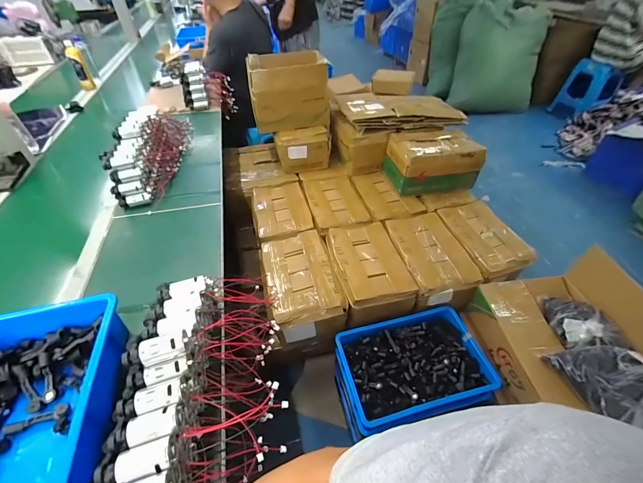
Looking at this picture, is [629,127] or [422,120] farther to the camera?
[629,127]

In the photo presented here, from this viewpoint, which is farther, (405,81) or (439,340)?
(405,81)

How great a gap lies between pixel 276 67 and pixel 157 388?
123.0 centimetres

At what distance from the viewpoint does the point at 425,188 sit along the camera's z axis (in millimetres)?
1332

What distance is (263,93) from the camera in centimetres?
131.1

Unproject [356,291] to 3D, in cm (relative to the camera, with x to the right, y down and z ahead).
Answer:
(11.3, 16.3, 98.7)

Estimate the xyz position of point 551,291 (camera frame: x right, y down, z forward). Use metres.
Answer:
(0.790, 0.171, 1.045)

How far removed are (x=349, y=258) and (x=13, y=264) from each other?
3.117 ft

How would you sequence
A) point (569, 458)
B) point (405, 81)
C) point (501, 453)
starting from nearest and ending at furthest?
point (569, 458)
point (501, 453)
point (405, 81)

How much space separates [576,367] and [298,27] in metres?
2.137

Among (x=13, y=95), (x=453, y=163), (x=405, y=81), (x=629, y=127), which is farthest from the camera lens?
(x=629, y=127)

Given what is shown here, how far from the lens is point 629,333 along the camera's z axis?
92.0 cm

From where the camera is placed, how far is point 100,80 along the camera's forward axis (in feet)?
5.843

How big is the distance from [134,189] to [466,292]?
3.754 ft

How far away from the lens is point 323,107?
1.383 m

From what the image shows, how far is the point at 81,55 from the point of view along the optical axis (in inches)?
63.10

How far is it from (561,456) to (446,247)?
103.9cm

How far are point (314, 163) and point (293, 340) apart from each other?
872 millimetres

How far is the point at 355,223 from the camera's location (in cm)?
121.5

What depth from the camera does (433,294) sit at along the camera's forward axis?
1.025m

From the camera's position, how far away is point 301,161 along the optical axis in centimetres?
147.6

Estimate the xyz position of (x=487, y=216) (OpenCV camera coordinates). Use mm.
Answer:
(677, -102, 1244)

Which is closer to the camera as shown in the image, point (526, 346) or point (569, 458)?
point (569, 458)
